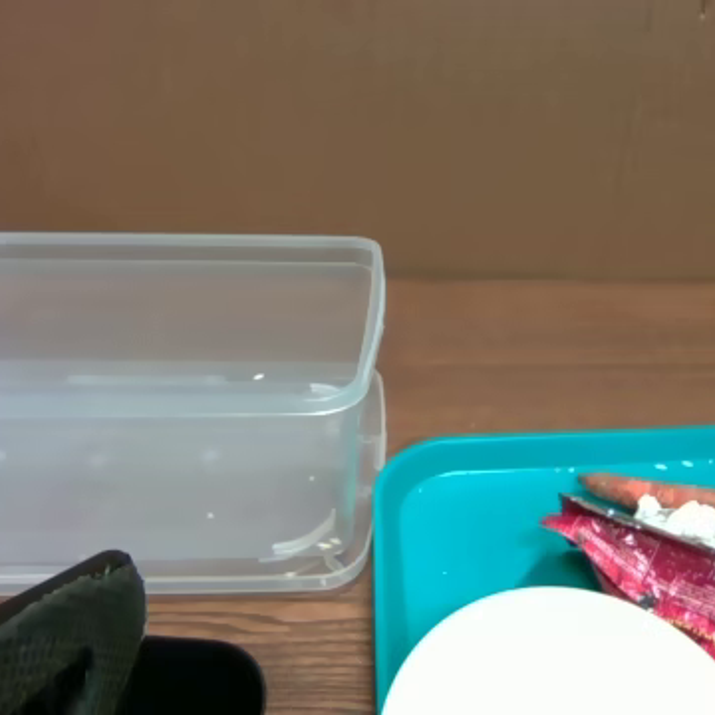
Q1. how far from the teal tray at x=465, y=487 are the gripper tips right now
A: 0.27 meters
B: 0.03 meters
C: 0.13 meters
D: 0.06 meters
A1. A

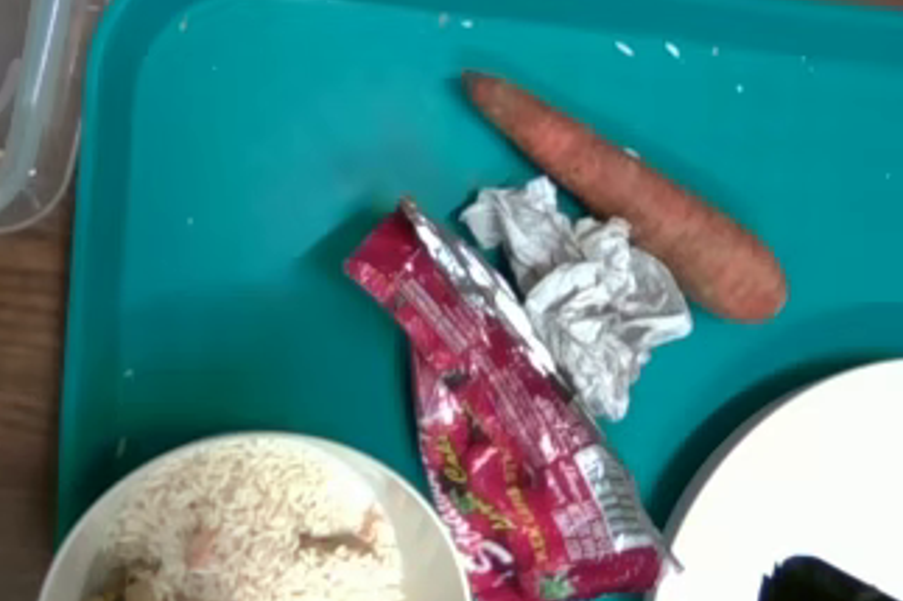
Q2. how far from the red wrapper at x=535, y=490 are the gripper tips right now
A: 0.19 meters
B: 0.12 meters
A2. A

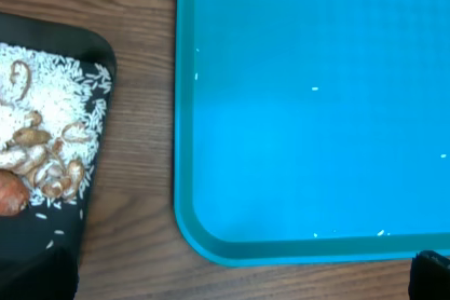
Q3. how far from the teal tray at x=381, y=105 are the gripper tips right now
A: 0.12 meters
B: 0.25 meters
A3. B

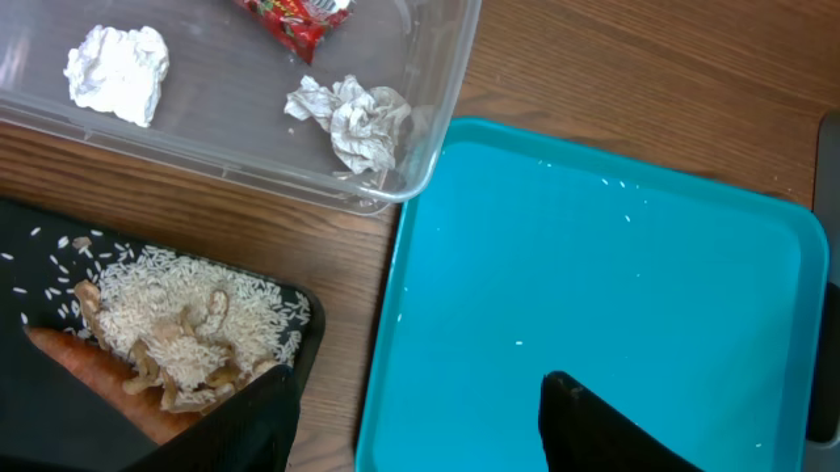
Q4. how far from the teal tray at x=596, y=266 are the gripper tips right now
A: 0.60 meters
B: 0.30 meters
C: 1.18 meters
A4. B

